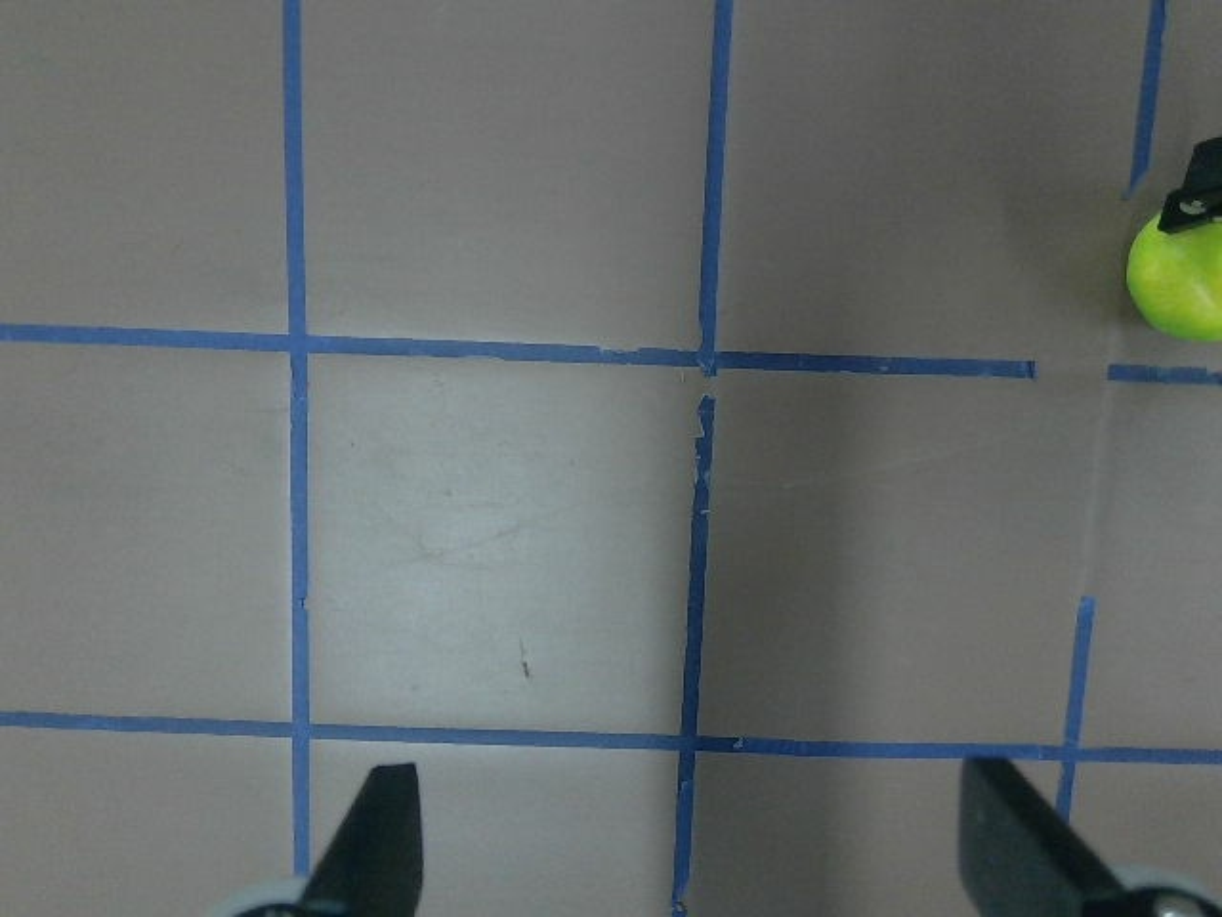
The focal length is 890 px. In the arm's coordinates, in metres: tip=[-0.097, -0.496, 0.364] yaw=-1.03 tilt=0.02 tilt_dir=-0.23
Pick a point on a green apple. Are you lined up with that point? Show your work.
Green apple: pixel (1173, 266)
Where the gripper would land: (632, 498)
Offset right in the picture ≈ 0.282 m
Offset up in the picture ≈ 0.124 m
Picture right, in the arm's axes = (cos(yaw), sin(yaw)) = (cos(-1.03), sin(-1.03)) = (0.515, -0.857)
Picture up, in the arm's axes = (-sin(yaw), cos(yaw)) = (0.857, 0.515)
Move = offset right * picture right + offset up * picture up = 0.282 * (0.515, -0.857) + 0.124 * (0.857, 0.515) = (0.251, -0.178) m
New position = tip + move = (-0.097, -0.496) + (0.251, -0.178) = (0.154, -0.674) m
Length of the move = sqrt(0.251^2 + (-0.178)^2) = 0.308 m
Lined up (within 0.02 m)? 0.308 >= 0.02, so no
